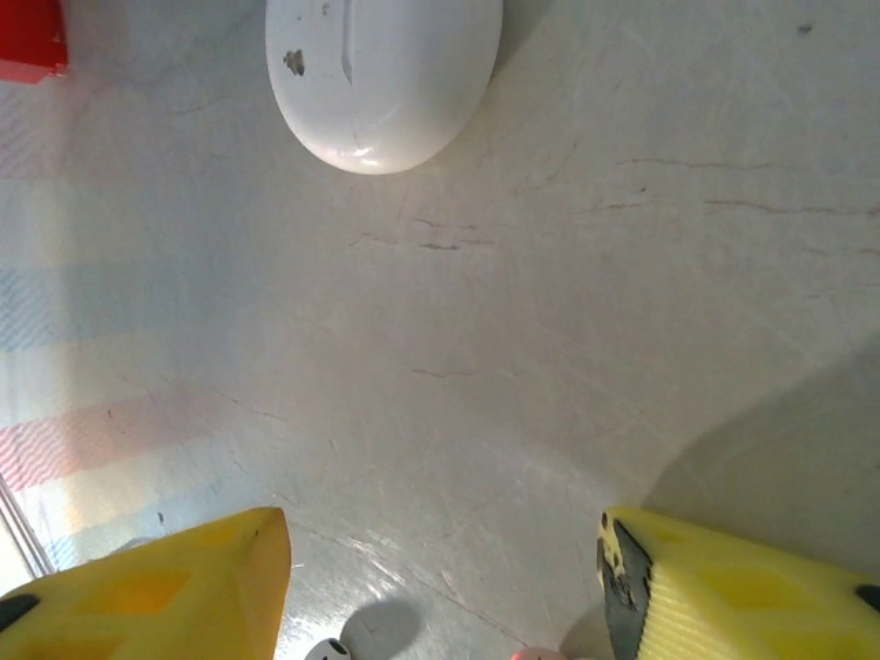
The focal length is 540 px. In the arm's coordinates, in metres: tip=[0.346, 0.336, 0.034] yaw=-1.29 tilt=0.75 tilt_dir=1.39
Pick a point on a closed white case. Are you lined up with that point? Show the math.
Closed white case: pixel (377, 84)
Going straight down, the gripper lands at: (505, 495)
Error right in the picture ≈ -0.010 m
Error up in the picture ≈ 0.076 m
Picture right, in the arm's axes = (cos(yaw), sin(yaw)) = (cos(-1.29), sin(-1.29)) = (0.277, -0.961)
Picture up, in the arm's axes = (-sin(yaw), cos(yaw)) = (0.961, 0.277)
Move = error right * picture right + error up * picture up = -0.010 * (0.277, -0.961) + 0.076 * (0.961, 0.277) = (0.070, 0.031) m
Goal = tip + move = (0.346, 0.336) + (0.070, 0.031) = (0.416, 0.367) m
Distance to move = sqrt(0.070^2 + 0.031^2) = 0.077 m
Lined up (within 0.02 m)? 0.077 >= 0.02, so no
